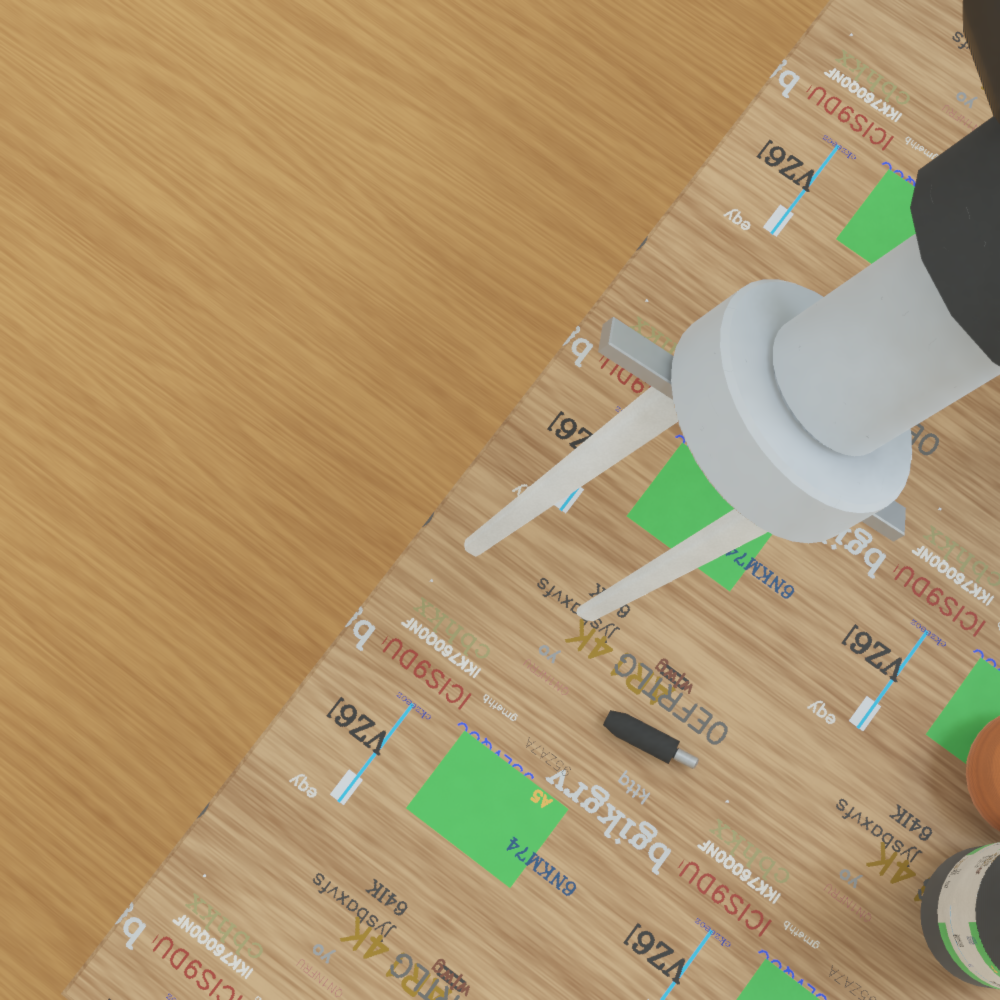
Depth-wise, of the plug seen at (647, 738) and pixel (248, 661), the nearer is the plug seen at (647, 738).
Along the camera's viewing axis, pixel (827, 528) is 628mm out.
The range from the camera to pixel (547, 475) is 686mm.
